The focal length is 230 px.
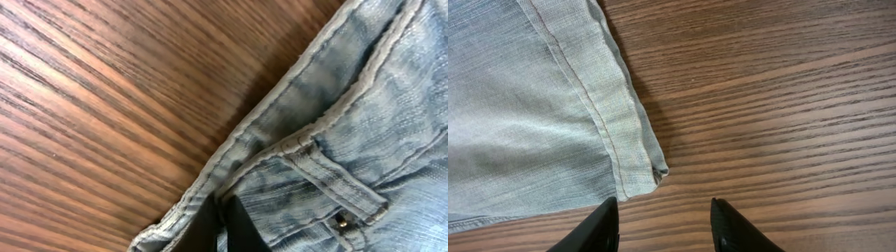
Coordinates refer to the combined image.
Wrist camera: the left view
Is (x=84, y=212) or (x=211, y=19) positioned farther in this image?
(x=84, y=212)

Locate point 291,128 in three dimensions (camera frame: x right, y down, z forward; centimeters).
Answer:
(2.4, 0.1, 8.1)

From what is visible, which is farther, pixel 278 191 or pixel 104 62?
pixel 278 191

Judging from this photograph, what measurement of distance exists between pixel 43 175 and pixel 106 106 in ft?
0.130

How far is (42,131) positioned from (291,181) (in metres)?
0.088

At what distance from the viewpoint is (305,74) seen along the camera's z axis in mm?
71

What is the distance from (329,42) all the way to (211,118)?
44mm

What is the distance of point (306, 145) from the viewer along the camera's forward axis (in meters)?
0.078

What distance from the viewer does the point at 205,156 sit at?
0.293ft

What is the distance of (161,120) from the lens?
0.256 ft

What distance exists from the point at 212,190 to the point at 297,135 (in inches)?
1.56

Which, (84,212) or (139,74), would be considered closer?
(139,74)

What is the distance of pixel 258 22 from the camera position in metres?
0.066

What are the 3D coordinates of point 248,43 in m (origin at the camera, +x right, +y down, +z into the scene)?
(0.007, -0.025, 0.068)

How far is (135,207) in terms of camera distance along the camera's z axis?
0.099 meters

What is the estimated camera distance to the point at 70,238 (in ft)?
0.342

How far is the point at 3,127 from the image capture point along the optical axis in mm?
72
